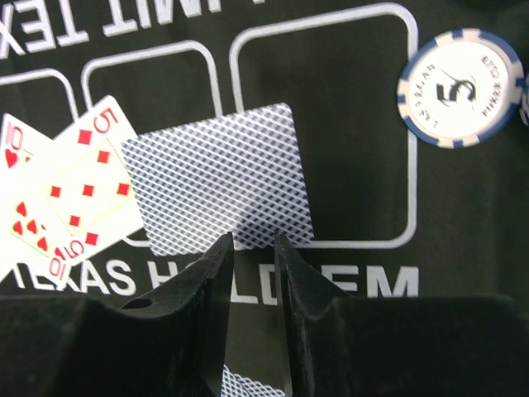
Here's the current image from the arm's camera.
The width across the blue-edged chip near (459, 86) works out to 4 centimetres.
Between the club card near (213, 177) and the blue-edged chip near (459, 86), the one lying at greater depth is the club card.
